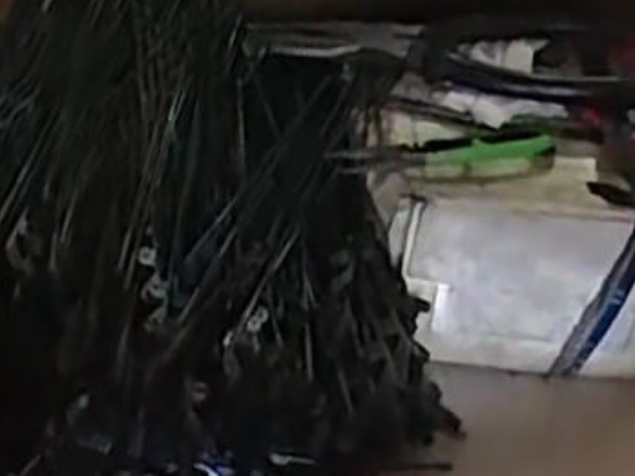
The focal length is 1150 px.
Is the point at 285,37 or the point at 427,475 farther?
the point at 285,37

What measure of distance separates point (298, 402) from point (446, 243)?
0.290 ft

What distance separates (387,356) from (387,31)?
0.191 m

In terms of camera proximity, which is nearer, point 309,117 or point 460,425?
point 460,425

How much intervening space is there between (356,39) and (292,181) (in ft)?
0.305

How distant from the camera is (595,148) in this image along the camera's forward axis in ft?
1.651

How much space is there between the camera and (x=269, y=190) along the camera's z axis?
46.0cm

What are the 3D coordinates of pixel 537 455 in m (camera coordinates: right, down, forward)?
(0.084, 0.083, 0.443)

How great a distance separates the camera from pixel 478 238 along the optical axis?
43.1 centimetres

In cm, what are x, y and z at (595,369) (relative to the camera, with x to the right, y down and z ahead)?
(11.2, 5.3, 46.9)

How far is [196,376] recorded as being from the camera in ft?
1.258

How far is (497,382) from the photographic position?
18.37 inches

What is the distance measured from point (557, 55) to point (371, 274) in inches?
6.97

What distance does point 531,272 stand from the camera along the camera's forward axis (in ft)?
1.433

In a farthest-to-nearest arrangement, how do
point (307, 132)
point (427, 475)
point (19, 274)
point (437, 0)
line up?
point (437, 0) → point (307, 132) → point (427, 475) → point (19, 274)

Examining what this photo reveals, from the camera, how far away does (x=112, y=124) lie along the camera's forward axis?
0.460 metres

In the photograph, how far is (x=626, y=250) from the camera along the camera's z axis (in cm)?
43.8

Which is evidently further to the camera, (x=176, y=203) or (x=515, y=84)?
(x=515, y=84)

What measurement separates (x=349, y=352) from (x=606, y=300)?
0.115 metres

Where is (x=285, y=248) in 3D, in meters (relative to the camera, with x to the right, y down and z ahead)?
(-0.012, 0.004, 0.434)

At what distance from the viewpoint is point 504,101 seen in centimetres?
50.7

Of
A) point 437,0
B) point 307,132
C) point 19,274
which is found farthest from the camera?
point 437,0

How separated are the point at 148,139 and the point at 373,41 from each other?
12.3cm
